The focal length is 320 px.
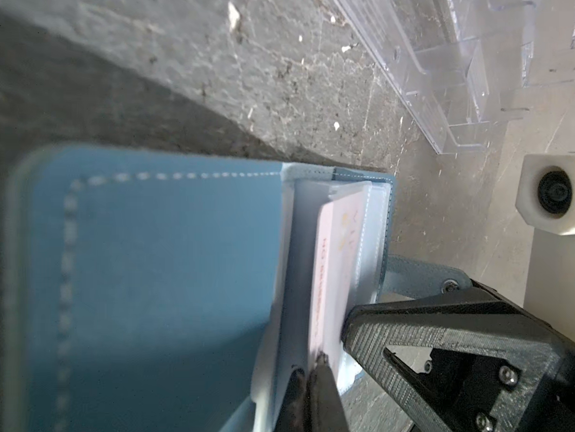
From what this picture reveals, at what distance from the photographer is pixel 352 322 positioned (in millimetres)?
134

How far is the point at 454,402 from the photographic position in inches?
5.61

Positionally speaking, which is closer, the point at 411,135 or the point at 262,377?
the point at 262,377

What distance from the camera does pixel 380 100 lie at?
145mm

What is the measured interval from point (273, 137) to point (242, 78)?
1.8 cm

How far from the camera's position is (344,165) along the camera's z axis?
13.1 cm

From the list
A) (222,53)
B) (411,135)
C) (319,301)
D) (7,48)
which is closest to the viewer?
(7,48)

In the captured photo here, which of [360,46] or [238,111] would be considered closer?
[238,111]

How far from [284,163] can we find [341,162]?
4.1 centimetres

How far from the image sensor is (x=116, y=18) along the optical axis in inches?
2.33

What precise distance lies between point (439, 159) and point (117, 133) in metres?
0.24

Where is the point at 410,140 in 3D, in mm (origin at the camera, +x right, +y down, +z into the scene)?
(73, -42, 185)

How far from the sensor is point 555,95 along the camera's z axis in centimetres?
57.3

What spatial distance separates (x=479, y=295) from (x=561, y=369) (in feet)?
0.13

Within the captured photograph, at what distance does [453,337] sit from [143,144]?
125 mm

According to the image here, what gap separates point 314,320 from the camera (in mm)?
97

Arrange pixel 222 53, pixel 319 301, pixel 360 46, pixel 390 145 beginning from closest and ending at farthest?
pixel 222 53 < pixel 319 301 < pixel 360 46 < pixel 390 145

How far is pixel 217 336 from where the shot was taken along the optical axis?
0.253 ft

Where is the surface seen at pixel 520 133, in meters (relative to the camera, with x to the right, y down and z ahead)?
(0.464, -0.154, 0.604)

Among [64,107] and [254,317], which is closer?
[64,107]

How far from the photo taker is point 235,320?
81 millimetres

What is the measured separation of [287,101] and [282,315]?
2.38 inches

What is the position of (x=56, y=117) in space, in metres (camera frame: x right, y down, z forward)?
(-0.038, -0.015, 0.056)
